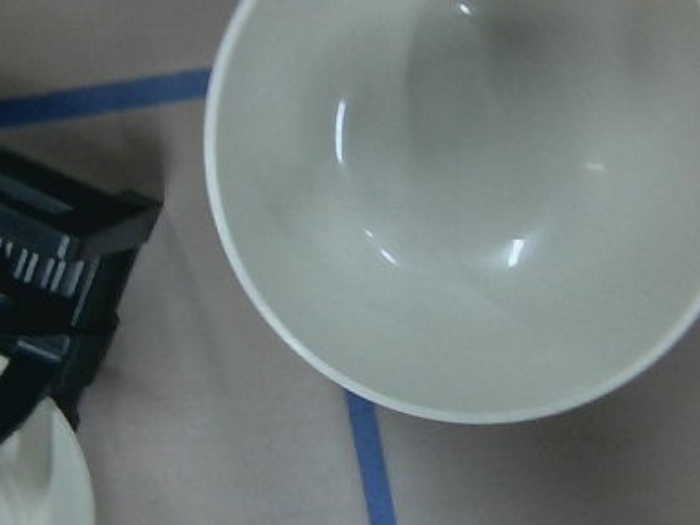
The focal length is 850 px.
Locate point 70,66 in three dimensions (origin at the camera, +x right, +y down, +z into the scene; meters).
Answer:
(-0.093, -0.065, 0.286)

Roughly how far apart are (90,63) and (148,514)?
6.30 inches

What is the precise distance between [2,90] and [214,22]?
0.08m

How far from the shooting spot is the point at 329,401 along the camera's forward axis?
29.5 cm

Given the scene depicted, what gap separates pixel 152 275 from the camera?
0.30 metres

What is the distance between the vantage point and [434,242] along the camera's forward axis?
0.928 ft

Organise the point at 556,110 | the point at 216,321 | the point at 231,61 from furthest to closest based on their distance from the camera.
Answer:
the point at 216,321 > the point at 556,110 > the point at 231,61

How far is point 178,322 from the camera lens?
0.972 feet

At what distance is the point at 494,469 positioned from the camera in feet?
0.95

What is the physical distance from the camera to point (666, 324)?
0.834ft

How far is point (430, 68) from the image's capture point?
0.27 meters

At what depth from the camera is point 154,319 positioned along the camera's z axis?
0.30 metres

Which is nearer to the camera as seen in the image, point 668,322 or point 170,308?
point 668,322

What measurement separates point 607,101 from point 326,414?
0.14 metres

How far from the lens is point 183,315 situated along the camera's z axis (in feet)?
0.97

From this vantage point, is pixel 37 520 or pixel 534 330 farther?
pixel 37 520

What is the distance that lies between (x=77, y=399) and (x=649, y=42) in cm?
21.7

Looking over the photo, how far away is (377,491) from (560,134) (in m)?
0.14

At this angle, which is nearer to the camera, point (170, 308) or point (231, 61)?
point (231, 61)

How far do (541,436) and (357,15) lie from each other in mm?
153

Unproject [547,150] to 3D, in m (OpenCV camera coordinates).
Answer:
(0.065, -0.037, 0.275)

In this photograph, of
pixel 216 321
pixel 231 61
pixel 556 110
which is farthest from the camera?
pixel 216 321

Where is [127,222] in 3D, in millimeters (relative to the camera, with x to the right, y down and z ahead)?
(-70, -13, 270)
